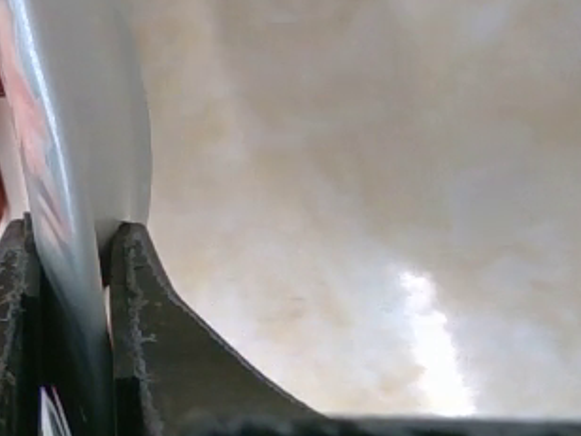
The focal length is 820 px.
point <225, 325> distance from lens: 32.3 cm.
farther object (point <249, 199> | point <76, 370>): Point <249, 199>.
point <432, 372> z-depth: 27.5 cm.
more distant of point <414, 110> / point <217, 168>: Point <217, 168>.
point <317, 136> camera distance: 28.3 cm.
